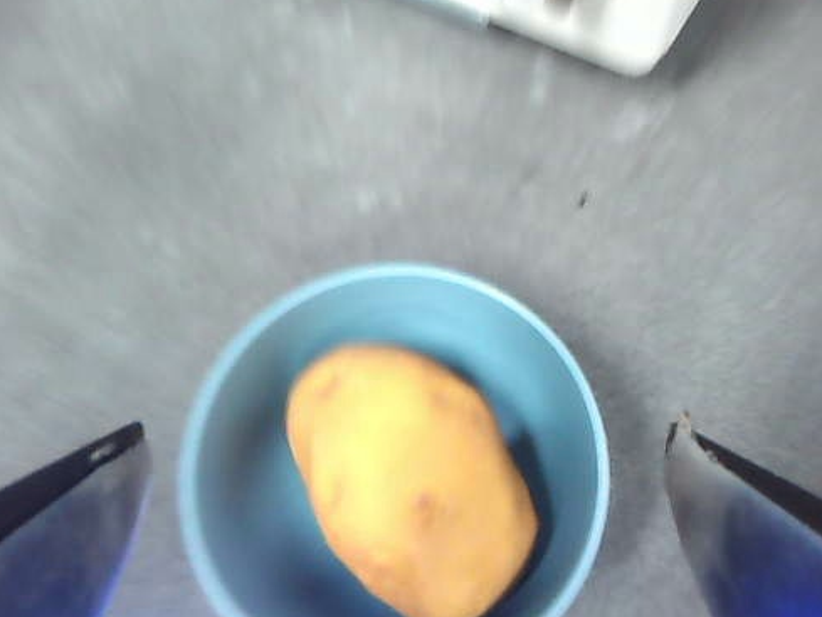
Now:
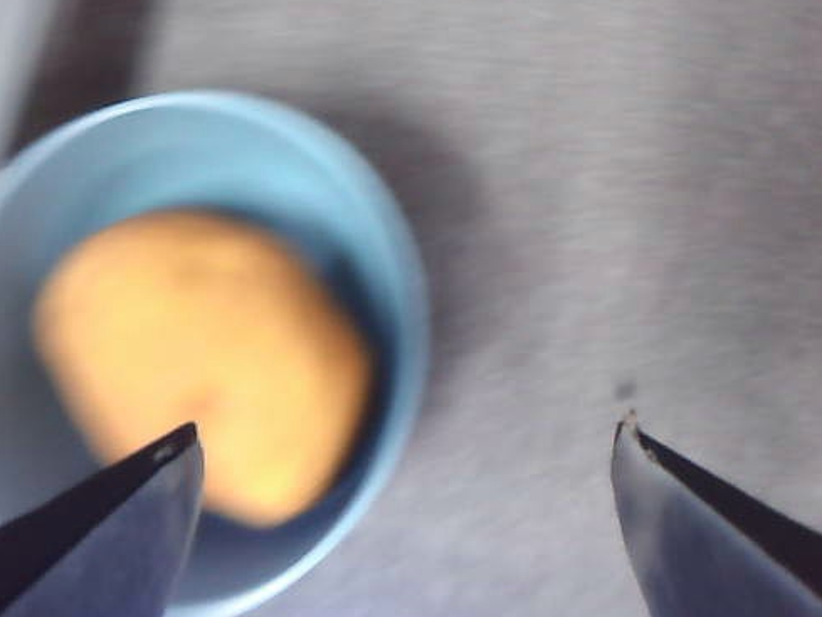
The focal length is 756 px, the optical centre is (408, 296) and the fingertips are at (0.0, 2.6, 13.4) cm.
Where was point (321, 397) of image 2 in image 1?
[512, 531]
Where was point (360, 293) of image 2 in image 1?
[535, 465]
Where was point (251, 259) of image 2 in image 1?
[472, 403]
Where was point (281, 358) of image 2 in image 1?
[492, 487]
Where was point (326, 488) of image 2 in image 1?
[483, 614]
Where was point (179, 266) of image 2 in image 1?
[420, 388]
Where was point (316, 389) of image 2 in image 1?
[511, 522]
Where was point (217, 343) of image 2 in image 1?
[439, 457]
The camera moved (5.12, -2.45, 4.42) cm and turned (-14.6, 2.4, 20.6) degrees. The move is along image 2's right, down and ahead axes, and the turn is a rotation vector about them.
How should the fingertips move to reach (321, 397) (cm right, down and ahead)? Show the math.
In image 1: (512, 531)
Lens distortion: small
Corrected for the turn = (512, 531) rotated by (14.6, -2.4, -20.6) degrees = (516, 291)
Disparity in x = 516 - 321 = 195 px
Pixels from centre = 516 - 408 = 108 px
Depth = (focal length * move right - pixels from centre * move ahead) / disparity = (756 * 5.12 - 108 * 4.42) / 195 = (3870.72 - 477.36) / 195 = 3393.36 / 195 = 17.4 cm
Right of the camera = (x - centre x) * depth / focal length = (321 - 408) * 17.4 / 756 = -2.0 cm
Down from the camera = (y - centre y) * depth / focal length = (397 - 296) * 17.4 / 756 = 2.3 cm
From the fingertips = (right, down, depth) - fingertips = (-2.0, 2.3, 17.4) - (0.0, 2.6, 13.4) = (-2.0, -0.3, 4.0) cm
Between the fingers? no
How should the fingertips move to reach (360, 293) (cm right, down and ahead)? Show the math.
In image 1: (535, 465)
Lens distortion: small
Corrected for the turn = (535, 465) rotated by (14.6, -2.4, -20.6) degrees = (517, 225)
Disparity in x = 517 - 360 = 157 px
Pixels from centre = 517 - 408 = 109 px
Depth = (focal length * move right - pixels from centre * move ahead) / disparity = (756 * 5.12 - 109 * 4.42) / 157 = (3870.72 - 481.78) / 157 = 3388.94 / 157 = 21.6 cm
Right of the camera = (x - centre x) * depth / focal length = (360 - 408) * 21.6 / 756 = -1.4 cm
Down from the camera = (y - centre y) * depth / focal length = (293 - 296) * 21.6 / 756 = -0.1 cm
From the fingertips = (right, down, depth) - fingertips = (-1.4, -0.1, 21.6) - (0.0, 2.6, 13.4) = (-1.4, -2.7, 8.2) cm
Between the fingers? no
